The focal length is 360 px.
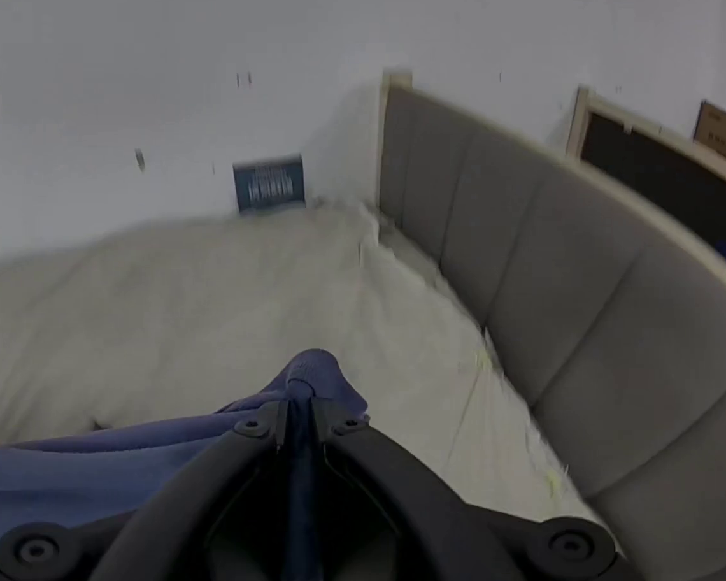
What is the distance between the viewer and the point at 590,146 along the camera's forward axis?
3.736 ft

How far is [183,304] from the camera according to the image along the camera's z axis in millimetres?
578

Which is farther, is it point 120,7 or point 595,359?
point 120,7

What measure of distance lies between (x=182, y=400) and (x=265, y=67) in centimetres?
69.6

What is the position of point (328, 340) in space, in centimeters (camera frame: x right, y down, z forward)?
(-5.1, 7.5, 53.8)

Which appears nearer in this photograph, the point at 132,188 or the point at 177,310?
the point at 177,310

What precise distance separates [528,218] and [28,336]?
836mm

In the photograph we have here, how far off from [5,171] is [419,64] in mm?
1099

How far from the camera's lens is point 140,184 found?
73.1cm

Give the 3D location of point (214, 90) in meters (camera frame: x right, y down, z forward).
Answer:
(-0.320, -0.443, 0.670)

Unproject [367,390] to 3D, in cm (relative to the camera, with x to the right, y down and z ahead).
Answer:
(0.8, 13.4, 47.6)

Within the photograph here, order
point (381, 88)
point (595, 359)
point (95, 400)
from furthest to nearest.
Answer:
point (381, 88)
point (95, 400)
point (595, 359)

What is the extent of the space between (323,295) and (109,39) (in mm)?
703

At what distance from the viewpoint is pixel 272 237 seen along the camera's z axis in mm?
748

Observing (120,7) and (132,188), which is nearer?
(120,7)

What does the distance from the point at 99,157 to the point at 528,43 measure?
124.5 cm

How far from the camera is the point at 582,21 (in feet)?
2.851

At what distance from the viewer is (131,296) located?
58.0 centimetres

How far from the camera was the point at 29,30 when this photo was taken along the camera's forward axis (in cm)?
39.0

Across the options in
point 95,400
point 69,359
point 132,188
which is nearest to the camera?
point 95,400

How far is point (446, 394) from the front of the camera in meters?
0.471

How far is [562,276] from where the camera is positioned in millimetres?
386

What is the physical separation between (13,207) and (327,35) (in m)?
0.904
